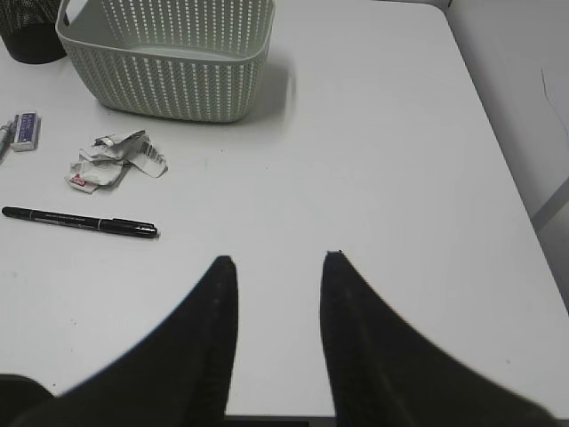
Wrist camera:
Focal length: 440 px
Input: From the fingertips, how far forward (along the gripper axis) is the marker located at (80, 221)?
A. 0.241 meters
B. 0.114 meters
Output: A
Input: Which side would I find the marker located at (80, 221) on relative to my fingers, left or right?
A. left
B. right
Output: A
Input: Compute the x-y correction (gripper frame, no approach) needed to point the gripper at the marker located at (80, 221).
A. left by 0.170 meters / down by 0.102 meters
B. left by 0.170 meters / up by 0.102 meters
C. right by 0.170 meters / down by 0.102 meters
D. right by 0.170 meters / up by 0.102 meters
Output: A
